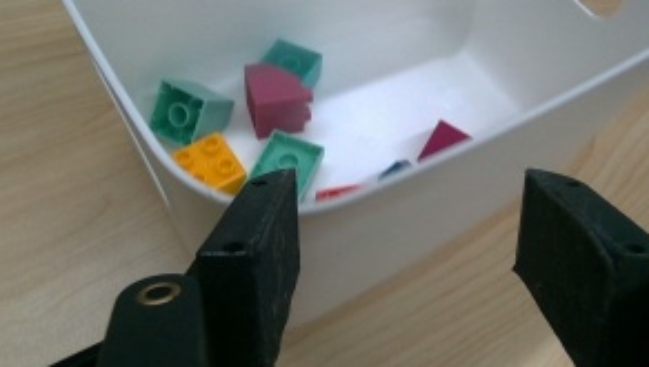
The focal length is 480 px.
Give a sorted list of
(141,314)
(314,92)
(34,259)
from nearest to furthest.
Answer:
(141,314) < (34,259) < (314,92)

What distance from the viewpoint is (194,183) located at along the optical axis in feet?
0.311

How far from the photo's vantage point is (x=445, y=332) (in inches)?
9.98

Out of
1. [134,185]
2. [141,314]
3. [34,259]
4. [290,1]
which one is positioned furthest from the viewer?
[290,1]

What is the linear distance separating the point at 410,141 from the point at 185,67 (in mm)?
145

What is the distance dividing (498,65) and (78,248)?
0.944ft

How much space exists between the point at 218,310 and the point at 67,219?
22.2 centimetres

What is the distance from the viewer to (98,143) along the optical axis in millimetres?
288

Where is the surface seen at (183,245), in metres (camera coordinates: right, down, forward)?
(-0.074, 0.033, 0.262)

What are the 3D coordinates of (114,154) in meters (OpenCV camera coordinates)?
(-0.119, -0.017, 0.285)

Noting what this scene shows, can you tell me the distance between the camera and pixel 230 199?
9.3 centimetres

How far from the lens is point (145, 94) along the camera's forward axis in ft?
0.940

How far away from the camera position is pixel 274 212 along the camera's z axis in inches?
3.33

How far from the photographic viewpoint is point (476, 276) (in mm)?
272

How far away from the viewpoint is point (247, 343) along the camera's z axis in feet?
0.250

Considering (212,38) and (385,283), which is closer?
(385,283)

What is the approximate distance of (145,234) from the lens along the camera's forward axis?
26.4 centimetres

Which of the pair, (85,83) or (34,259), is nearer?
(34,259)

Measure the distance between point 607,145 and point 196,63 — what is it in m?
0.289

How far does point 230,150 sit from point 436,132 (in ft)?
0.388

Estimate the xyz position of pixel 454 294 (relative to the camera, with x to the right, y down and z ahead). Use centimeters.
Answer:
(7.3, 6.2, 26.5)

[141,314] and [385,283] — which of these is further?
[385,283]

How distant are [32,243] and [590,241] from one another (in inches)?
10.34
